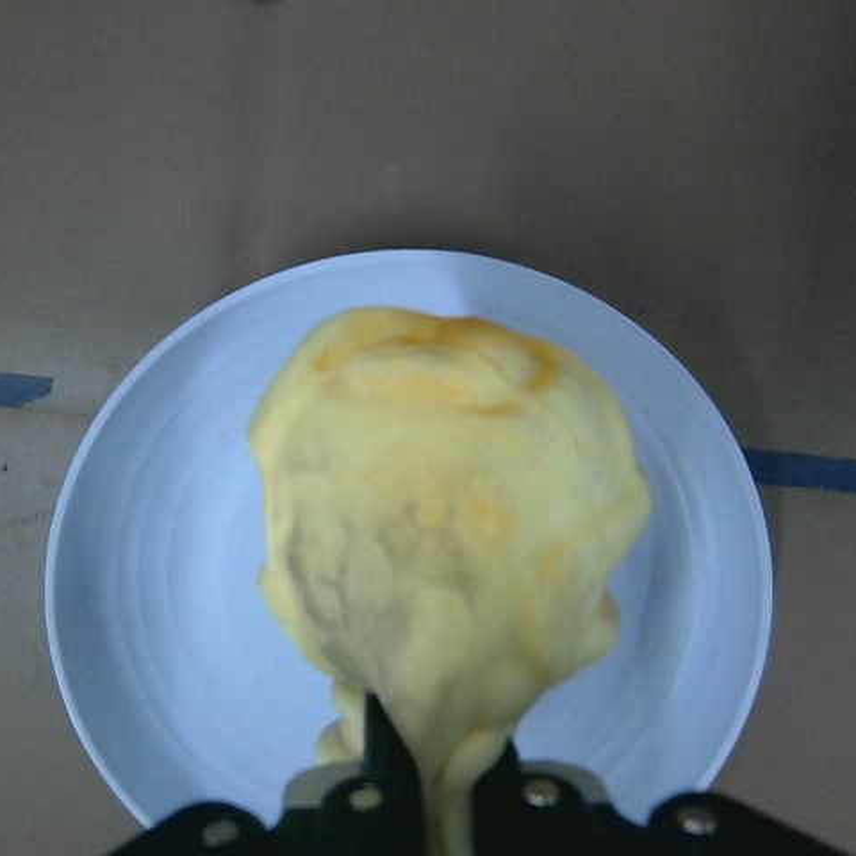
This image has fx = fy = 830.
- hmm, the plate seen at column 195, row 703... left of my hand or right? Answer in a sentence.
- I'd say left.
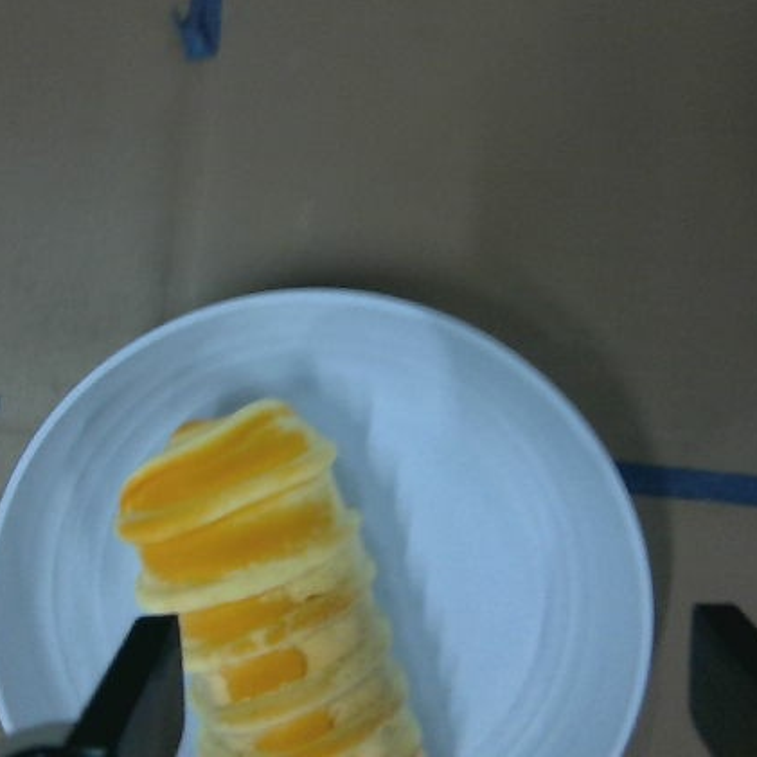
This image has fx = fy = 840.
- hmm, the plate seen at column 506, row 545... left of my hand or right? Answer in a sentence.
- I'd say right.
